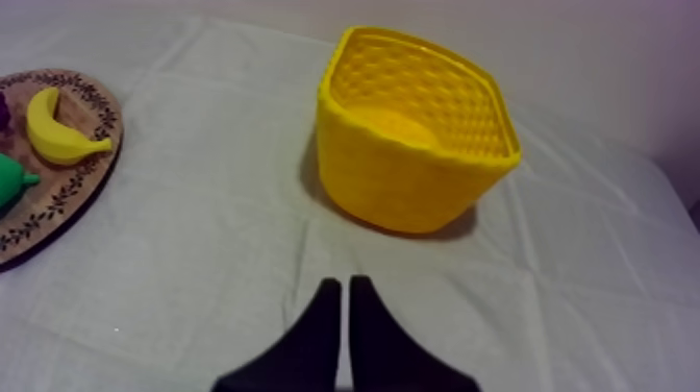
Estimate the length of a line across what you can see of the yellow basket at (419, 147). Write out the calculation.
Real span ≈ 15.4 cm
Edges: (318, 94), (498, 177)
Apparent span = √((498 − 318)² + (177 − 94)²) = 198 px
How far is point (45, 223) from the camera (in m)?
0.252
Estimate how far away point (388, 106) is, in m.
0.487
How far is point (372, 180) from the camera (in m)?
0.312
